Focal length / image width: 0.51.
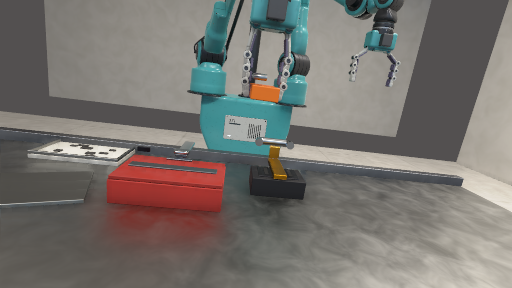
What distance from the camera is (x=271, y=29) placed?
1.578ft

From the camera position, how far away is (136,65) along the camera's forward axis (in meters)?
6.679

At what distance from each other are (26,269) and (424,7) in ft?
28.416

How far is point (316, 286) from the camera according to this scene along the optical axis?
379 mm

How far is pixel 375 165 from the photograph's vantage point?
4.362 metres

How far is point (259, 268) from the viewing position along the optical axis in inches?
15.71

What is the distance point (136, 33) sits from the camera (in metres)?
6.498

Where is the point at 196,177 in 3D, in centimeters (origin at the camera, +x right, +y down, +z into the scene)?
(-12.2, 6.9, 55.3)

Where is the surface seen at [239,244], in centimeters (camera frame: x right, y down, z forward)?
(-2.8, 16.8, 44.9)

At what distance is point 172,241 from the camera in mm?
434

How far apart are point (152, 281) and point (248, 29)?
274.47 inches

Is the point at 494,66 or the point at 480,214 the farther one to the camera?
the point at 494,66

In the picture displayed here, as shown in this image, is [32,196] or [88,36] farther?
[88,36]

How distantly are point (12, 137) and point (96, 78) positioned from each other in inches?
272.85

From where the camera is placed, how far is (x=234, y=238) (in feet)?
1.521

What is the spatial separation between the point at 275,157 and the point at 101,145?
0.524 m

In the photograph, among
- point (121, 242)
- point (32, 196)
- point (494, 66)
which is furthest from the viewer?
point (494, 66)

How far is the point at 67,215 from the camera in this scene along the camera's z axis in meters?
0.465

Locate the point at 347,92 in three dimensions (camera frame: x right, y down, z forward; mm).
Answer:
(2445, -1376, 7194)

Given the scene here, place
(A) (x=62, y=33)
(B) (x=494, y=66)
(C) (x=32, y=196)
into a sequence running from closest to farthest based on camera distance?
(C) (x=32, y=196)
(B) (x=494, y=66)
(A) (x=62, y=33)

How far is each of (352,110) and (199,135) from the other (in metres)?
4.498

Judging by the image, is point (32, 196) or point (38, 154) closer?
point (32, 196)

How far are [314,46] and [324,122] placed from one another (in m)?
1.997
